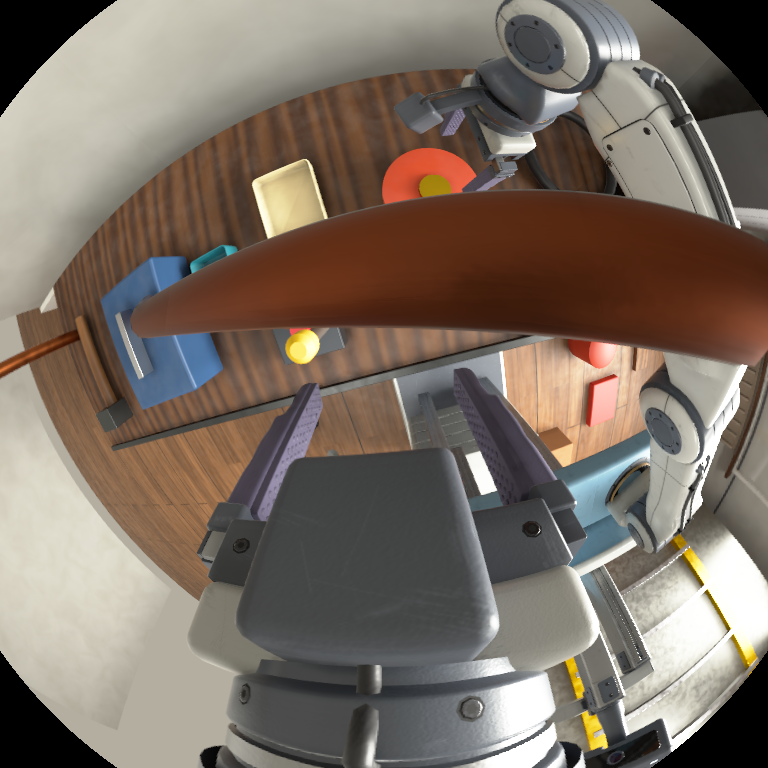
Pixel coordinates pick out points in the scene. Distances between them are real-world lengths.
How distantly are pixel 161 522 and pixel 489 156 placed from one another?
371.9cm

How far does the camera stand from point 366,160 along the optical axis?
44.4 centimetres

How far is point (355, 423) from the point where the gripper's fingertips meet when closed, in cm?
153.1

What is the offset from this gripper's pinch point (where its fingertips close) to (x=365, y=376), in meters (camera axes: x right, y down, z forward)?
(-0.042, -0.019, 0.447)

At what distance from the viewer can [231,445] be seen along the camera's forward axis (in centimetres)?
174.2

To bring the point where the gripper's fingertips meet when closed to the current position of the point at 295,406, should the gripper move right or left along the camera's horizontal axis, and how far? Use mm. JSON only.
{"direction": "left", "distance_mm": 47}

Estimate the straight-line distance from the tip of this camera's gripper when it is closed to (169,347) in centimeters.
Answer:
53.0

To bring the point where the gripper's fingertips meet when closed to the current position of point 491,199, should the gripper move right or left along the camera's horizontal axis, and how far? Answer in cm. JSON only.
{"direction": "right", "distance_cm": 2.2}

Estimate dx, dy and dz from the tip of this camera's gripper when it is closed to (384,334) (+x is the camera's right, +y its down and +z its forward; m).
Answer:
(0.000, -0.107, 0.421)

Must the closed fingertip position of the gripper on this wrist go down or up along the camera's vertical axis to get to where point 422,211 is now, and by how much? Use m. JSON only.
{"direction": "up", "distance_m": 0.043}

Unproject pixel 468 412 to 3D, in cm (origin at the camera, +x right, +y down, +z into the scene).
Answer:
(4.2, 1.4, 13.5)

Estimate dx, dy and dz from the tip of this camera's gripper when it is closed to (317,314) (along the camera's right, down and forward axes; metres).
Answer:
(-0.022, -0.024, -0.085)

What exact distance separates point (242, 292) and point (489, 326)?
3.34 inches

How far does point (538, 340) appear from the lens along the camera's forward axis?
579 mm

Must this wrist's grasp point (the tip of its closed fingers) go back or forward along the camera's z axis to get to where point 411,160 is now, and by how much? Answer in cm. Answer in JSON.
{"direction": "forward", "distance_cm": 21.3}

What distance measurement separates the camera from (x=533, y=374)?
5.123 ft

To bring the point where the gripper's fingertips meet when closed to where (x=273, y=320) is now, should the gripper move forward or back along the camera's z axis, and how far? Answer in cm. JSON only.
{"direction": "back", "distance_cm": 7.3}

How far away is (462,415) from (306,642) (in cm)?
131.8

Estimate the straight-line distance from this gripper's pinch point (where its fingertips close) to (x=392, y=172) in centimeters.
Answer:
43.2

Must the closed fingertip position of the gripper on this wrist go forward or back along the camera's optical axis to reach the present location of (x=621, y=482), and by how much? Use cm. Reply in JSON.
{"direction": "forward", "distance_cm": 19.5}
